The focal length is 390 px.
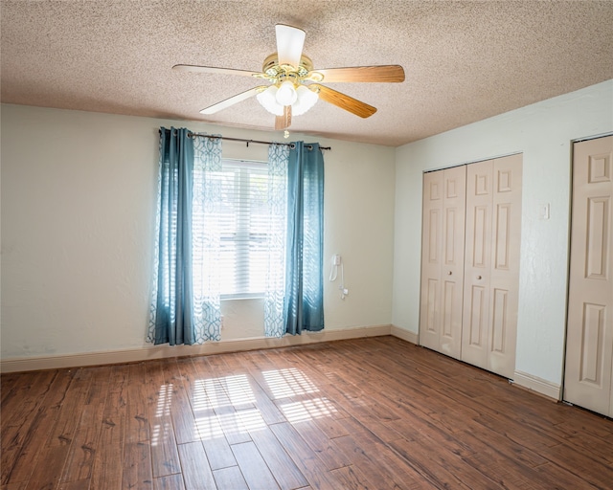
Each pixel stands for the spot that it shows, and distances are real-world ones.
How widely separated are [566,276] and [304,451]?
7.96 ft

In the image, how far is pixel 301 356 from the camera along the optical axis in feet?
13.9

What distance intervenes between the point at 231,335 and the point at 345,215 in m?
2.00

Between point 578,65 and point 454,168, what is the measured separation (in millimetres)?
1720

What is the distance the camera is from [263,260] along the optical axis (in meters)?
4.44

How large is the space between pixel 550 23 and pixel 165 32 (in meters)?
2.13

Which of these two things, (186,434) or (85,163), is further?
(85,163)

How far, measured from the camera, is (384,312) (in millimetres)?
5195

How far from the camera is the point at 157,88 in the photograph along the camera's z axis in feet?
10.3

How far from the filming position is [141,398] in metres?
3.09

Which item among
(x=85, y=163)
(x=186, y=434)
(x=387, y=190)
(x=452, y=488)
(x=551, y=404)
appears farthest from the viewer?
(x=387, y=190)

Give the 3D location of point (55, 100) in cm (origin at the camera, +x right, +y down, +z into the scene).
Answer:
(-224, -129, 346)

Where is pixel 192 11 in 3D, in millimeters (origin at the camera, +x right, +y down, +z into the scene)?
(-605, -1232, 2047)

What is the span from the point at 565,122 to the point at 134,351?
4.42m

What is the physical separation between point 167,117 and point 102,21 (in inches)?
72.6

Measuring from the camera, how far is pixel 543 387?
3.22 meters

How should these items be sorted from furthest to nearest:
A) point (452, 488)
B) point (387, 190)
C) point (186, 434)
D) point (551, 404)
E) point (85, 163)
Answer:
point (387, 190)
point (85, 163)
point (551, 404)
point (186, 434)
point (452, 488)

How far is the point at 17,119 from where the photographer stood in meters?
3.57

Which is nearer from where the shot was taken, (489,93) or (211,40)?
(211,40)

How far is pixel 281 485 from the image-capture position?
6.68 feet

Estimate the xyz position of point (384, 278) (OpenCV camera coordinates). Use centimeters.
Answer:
(104, 44, 518)

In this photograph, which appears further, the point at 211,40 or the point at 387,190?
the point at 387,190

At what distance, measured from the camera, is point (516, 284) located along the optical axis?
11.5ft
